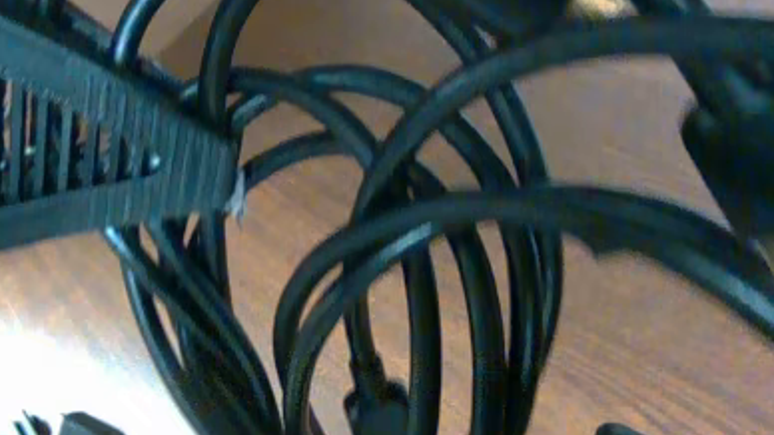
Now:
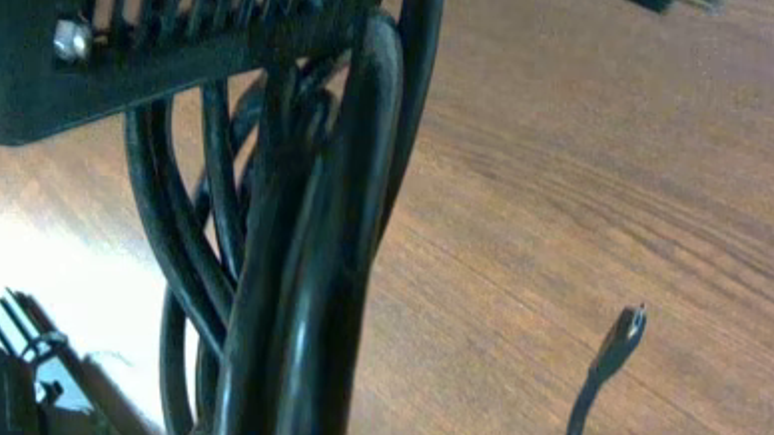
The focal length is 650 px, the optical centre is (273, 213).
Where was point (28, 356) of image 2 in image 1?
out of view
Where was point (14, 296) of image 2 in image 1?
[30, 420]
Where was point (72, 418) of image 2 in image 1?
out of view
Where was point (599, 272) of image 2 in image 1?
out of view
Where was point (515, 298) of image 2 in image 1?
out of view
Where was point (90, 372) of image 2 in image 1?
out of view
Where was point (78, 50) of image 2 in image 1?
moved
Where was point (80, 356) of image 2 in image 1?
out of view
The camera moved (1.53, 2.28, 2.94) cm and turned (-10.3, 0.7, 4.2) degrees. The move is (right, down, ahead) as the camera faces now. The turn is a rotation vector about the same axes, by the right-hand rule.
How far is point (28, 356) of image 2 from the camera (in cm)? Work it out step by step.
Match in image 1: out of view, so can't triangulate
Estimated depth ≈ 55.7 cm
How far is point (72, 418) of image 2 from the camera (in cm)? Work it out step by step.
Match in image 1: out of view, so can't triangulate
Estimated depth ≈ 46.9 cm
